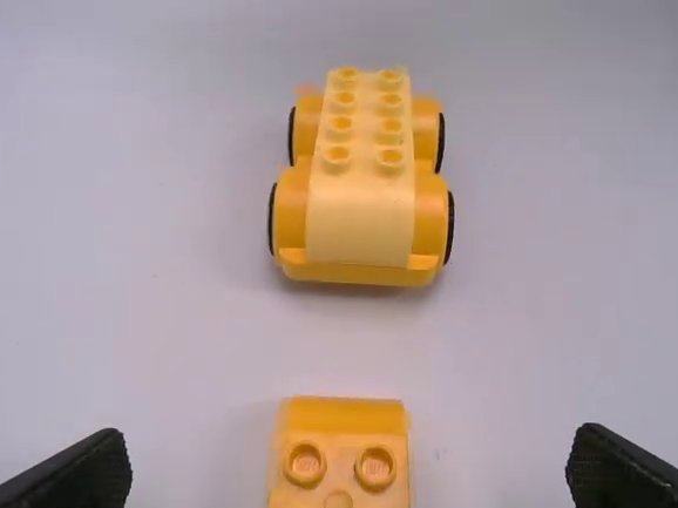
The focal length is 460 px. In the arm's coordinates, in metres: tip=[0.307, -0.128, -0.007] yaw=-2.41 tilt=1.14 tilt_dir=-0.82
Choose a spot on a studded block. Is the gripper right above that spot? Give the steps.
Studded block: pixel (338, 499)
Where the gripper would land: (352, 466)
Gap right in the image ≈ -0.003 m
Gap up in the image ≈ -0.007 m
Image right, in the arm's axes = (cos(yaw), sin(yaw)) = (cos(-2.41), sin(-2.41)) = (-0.744, -0.668)
Image up, in the arm's axes = (-sin(yaw), cos(yaw)) = (0.668, -0.744)
Move = gap right * image right + gap up * image up = -0.003 * (-0.744, -0.668) + (-0.007) * (0.668, -0.744) = (-0.002, 0.007) m
Target = tip + move = (0.307, -0.128) + (-0.002, 0.007) = (0.305, -0.121) m
Distance to move = sqrt((-0.002)^2 + 0.007^2) = 0.007 m
Lined up (within 0.02 m)? 0.007 < 0.02, so yes
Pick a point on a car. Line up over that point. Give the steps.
Car: pixel (361, 181)
Where the gripper would land: (352, 466)
Gap right in the image ≈ 0.004 m
Gap up in the image ≈ 0.078 m
Image right, in the arm's axes = (cos(yaw), sin(yaw)) = (cos(-2.41), sin(-2.41)) = (-0.744, -0.668)
Image up, in the arm's axes = (-sin(yaw), cos(yaw)) = (0.668, -0.744)
Move = gap right * image right + gap up * image up = 0.004 * (-0.744, -0.668) + 0.078 * (0.668, -0.744) = (0.049, -0.061) m
Target = tip + move = (0.307, -0.128) + (0.049, -0.061) = (0.356, -0.189) m
Distance to move = sqrt(0.049^2 + (-0.061)^2) = 0.078 m
Lined up already (within 0.02 m)? 0.078 >= 0.02, so no
